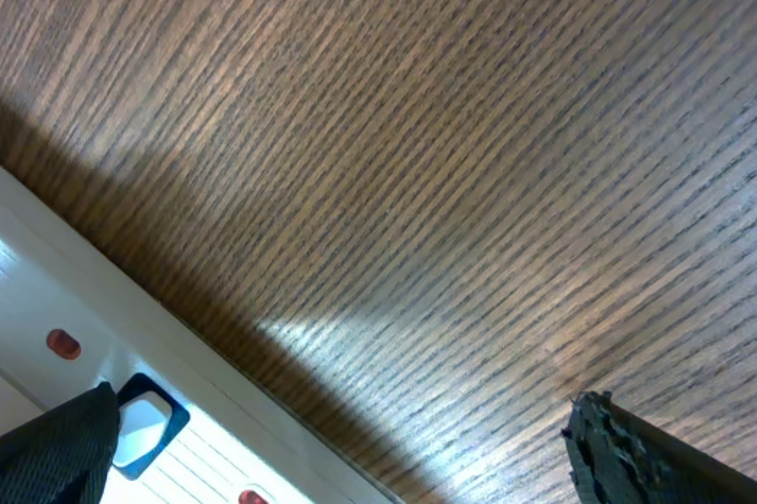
How far away from the fingertips is the short white plastic power strip? (in inches) Answer: The gap is 3 inches.
